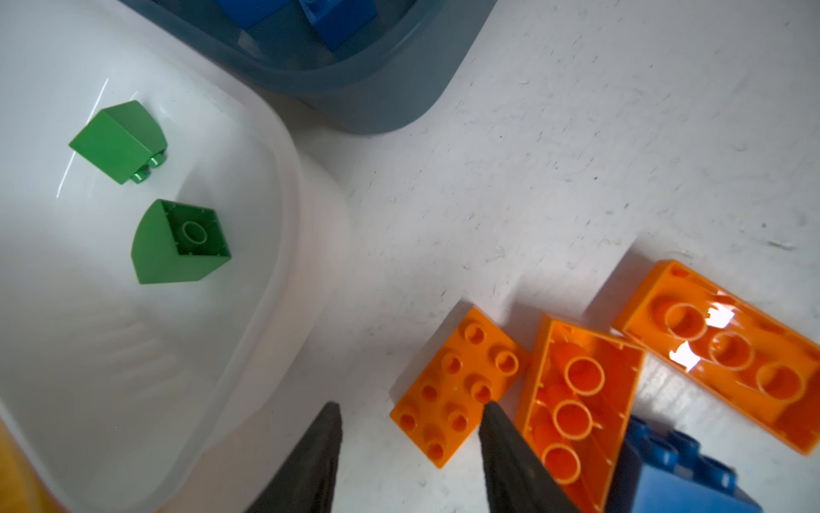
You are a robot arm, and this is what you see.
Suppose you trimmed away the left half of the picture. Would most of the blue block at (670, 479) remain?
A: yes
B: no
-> A
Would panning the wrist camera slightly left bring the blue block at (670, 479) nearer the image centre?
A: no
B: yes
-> A
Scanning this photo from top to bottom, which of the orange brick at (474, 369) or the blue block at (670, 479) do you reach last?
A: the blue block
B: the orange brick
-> A
